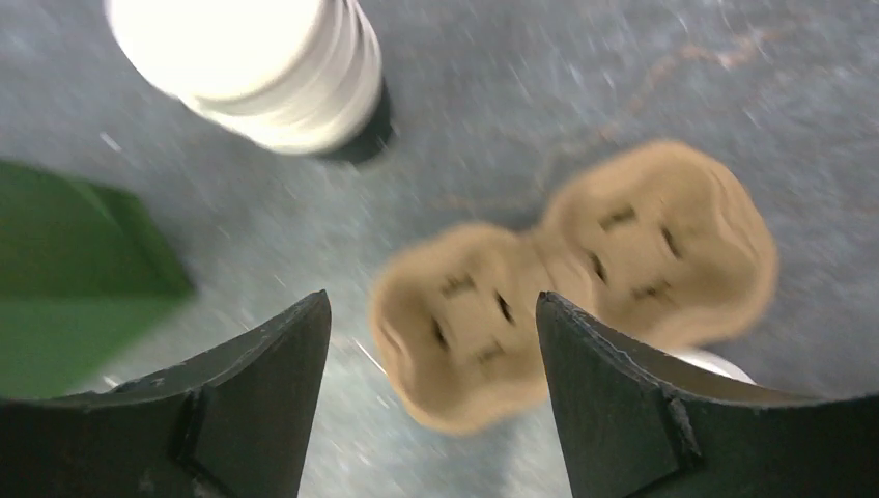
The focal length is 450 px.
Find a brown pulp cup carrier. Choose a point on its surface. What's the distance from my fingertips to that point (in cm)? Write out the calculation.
Where the fingertips would meet: at (432, 301), depth ≈ 15.0 cm
Brown pulp cup carrier: at (648, 246), depth ≈ 27.5 cm
Ahead = object depth − fingertip depth = 27.5 − 15.0 = 12.5 cm
Right of the fingertips ≈ 13.2 cm
Down from the fingertips ≈ -1.9 cm
Total distance = √(ahead² + right² + down²) = √(12.5² + 13.2² + (-1.9)²) = 18.3 cm
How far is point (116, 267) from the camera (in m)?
0.297
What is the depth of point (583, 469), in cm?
10.3
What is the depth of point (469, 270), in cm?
27.9
